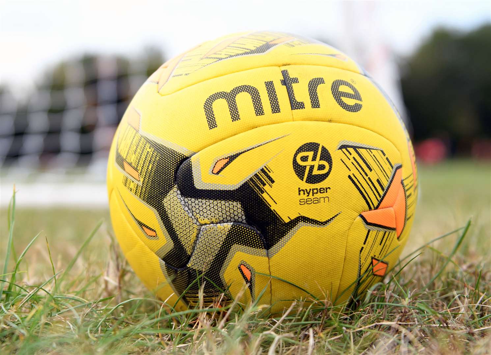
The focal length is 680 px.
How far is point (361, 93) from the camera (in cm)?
51.0
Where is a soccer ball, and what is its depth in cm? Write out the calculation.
Location: (262, 176)
Endpoints: (107, 176), (414, 173)
Size in the image = sqrt((414 - 107)^2 + (176 - 173)^2) = 307 px
Real size ≈ 22.0 cm
Depth = focal length * real size / size in the image = 680 * 22.0 / 307 = 48.7 cm
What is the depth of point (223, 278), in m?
0.484
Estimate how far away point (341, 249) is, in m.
0.483
